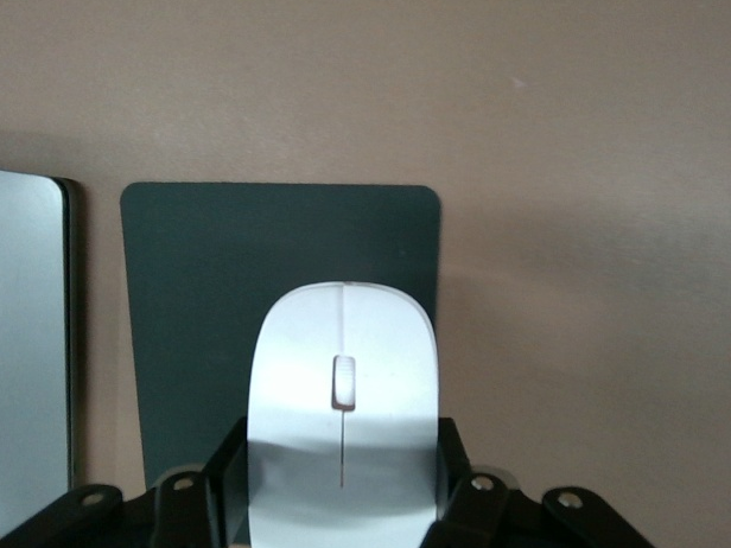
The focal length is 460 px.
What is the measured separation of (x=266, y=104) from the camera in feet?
0.73

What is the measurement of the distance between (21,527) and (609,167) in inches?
9.60

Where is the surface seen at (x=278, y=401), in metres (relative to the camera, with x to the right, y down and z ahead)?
(-0.025, 0.037, 0.133)

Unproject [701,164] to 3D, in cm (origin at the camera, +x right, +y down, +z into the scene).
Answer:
(15.7, -5.1, 21.0)

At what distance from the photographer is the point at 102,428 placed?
0.26m

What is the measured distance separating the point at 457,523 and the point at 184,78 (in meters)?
0.22

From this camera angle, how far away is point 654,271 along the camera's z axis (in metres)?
0.22

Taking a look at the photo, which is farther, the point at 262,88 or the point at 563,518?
the point at 262,88

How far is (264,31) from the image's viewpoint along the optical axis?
0.22 metres

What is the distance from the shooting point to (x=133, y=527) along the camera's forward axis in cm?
10.5

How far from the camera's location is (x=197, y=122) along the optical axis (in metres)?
0.23

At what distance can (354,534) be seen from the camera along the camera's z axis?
0.14 meters

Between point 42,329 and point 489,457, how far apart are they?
0.25 m

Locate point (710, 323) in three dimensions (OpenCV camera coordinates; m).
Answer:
(0.171, 0.024, 0.222)

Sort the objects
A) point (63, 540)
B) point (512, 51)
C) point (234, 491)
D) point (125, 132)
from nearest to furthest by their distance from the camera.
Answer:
1. point (63, 540)
2. point (234, 491)
3. point (512, 51)
4. point (125, 132)

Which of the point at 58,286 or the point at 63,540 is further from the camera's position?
the point at 58,286

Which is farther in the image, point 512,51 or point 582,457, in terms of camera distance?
point 582,457

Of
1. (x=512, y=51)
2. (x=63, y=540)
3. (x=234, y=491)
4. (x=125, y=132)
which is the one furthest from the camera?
(x=125, y=132)

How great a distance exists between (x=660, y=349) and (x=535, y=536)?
16.8cm

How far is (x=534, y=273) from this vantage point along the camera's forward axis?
22.6cm

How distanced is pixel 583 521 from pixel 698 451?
0.19 meters

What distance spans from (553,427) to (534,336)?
5.2 centimetres

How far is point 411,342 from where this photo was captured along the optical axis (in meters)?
0.13
